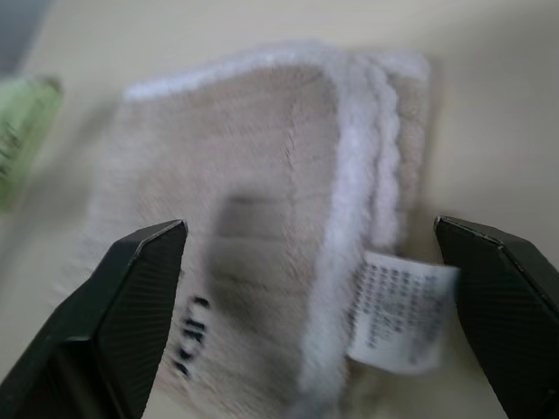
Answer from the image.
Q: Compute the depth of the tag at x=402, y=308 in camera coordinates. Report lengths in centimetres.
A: about 8.7 cm
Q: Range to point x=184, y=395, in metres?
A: about 0.115 m
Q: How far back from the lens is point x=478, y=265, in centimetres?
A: about 7.6 cm
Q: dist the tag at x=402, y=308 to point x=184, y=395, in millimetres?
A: about 76 mm
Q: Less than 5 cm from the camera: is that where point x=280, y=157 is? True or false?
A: false
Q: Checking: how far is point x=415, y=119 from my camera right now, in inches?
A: about 4.1 in
